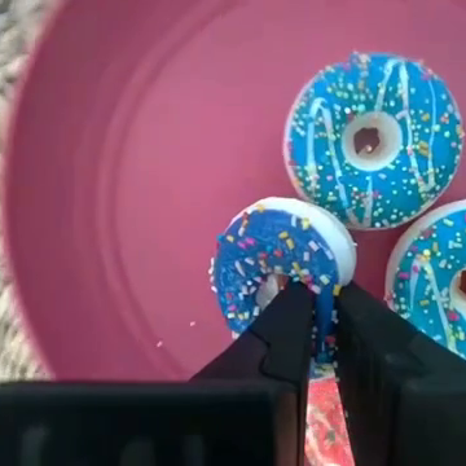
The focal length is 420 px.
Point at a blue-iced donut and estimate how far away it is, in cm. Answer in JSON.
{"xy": [374, 135], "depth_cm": 11.7}
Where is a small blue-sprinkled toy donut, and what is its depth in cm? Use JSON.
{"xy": [285, 241], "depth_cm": 10.2}
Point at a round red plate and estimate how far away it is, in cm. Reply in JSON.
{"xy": [167, 78], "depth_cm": 12.9}
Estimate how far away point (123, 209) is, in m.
0.14
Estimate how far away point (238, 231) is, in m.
0.11
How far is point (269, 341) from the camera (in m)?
0.07
